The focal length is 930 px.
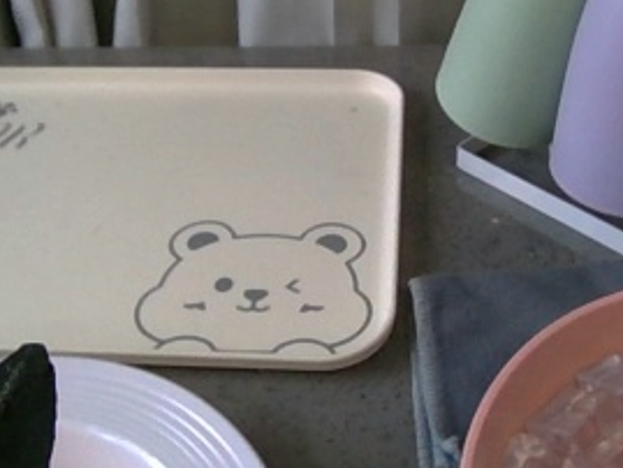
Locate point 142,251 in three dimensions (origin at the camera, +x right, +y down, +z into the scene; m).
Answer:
(-0.089, 0.008, 0.499)

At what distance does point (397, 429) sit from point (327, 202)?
0.165 metres

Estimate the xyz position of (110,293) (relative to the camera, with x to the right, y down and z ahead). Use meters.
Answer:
(-0.101, 0.029, 0.474)

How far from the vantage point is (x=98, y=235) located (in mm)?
513

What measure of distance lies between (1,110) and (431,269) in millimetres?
331

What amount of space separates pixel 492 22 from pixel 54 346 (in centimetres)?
26.0

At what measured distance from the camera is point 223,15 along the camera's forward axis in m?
0.701

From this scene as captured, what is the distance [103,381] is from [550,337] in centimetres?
18.8

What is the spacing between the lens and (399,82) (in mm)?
642

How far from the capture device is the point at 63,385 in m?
0.385

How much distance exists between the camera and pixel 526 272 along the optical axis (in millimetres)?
447

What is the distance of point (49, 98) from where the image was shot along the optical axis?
2.112ft

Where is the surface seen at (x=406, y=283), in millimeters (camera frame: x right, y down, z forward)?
(48, 24, 464)

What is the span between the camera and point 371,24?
0.681 metres

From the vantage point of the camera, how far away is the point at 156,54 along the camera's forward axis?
0.688m

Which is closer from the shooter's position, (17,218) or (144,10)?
(17,218)

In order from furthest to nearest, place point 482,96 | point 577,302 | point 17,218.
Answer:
1. point 17,218
2. point 482,96
3. point 577,302

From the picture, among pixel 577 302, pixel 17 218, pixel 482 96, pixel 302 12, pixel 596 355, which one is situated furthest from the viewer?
pixel 302 12

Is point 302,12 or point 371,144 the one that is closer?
point 371,144

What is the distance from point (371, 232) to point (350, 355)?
0.098 m

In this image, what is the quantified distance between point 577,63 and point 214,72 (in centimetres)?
30.5

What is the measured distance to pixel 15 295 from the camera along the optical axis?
0.478 meters

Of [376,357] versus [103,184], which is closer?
[376,357]
